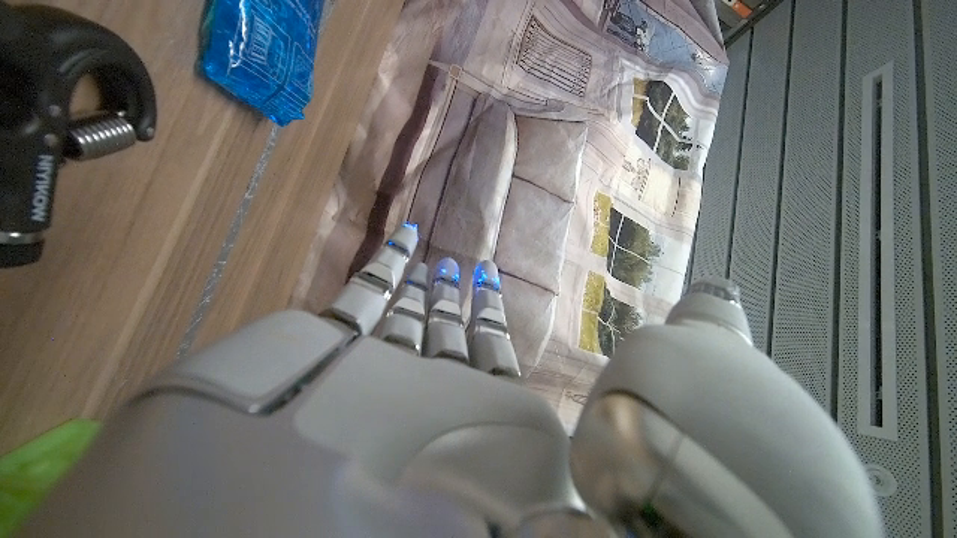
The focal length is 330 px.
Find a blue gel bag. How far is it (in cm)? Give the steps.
Pixel: (260, 32)
Opposite edges: (202, 50), (313, 64)
Apparent span = sqrt((313 - 202)**2 + (64 - 50)**2) = 112 px
Actual span ~ 8.6 cm
Depth = focal length * actual span / apparent span = 330 * 8.6 / 112 = 25.3 cm
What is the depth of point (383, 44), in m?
0.636
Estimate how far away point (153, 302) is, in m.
0.249
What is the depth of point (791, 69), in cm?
153.5
